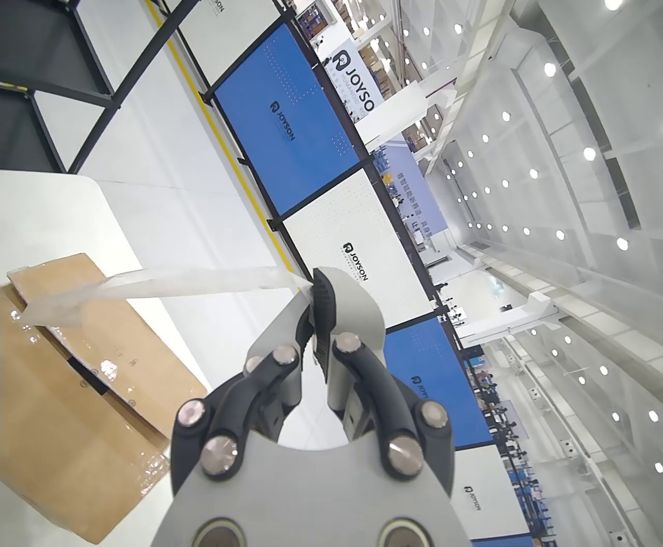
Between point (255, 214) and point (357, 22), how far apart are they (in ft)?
16.980

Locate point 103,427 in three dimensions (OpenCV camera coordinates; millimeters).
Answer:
(-280, 191, 315)

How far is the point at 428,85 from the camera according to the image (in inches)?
165.23

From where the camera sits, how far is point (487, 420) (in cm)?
228.7

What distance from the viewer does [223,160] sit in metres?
2.047

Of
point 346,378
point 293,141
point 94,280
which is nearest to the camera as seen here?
point 346,378

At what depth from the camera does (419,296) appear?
220.1cm

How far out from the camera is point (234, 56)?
6.799 ft

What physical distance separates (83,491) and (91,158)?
57.78 inches

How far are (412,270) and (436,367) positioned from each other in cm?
95.2

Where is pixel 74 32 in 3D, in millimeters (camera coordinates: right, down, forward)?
(-666, -674, 579)

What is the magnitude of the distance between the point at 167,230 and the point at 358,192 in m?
1.454

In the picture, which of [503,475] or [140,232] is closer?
[140,232]

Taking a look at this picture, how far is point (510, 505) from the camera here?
7.664ft

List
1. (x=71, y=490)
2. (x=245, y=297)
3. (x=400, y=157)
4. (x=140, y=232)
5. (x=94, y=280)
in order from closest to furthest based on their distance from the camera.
(x=71, y=490), (x=94, y=280), (x=140, y=232), (x=245, y=297), (x=400, y=157)

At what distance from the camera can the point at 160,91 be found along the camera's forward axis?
5.748ft

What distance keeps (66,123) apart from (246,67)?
1543 millimetres

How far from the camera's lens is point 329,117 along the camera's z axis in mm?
2023

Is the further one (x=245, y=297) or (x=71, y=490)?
(x=245, y=297)

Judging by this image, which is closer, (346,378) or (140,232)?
(346,378)

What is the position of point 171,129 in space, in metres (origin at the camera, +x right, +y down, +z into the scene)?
(-1.044, -1.039, 1.685)

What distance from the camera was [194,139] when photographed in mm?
1845

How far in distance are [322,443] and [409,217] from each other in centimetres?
434.6
